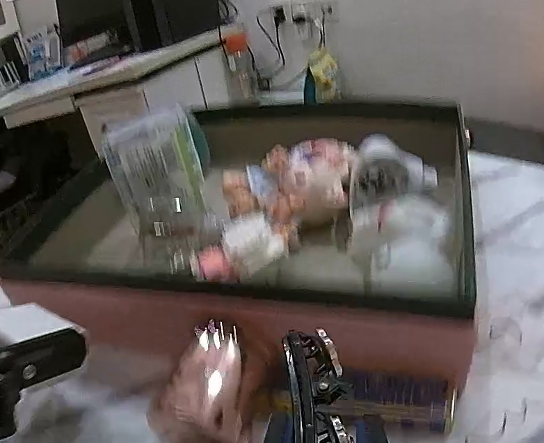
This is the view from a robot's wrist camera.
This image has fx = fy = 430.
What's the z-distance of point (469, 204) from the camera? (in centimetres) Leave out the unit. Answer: 19.4
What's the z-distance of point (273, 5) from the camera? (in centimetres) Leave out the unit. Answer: 136.2
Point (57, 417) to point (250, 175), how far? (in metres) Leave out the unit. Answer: 0.189
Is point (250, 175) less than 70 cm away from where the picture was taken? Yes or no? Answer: Yes
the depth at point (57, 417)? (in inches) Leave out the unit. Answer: 7.7
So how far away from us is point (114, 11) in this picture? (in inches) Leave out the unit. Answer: 57.7
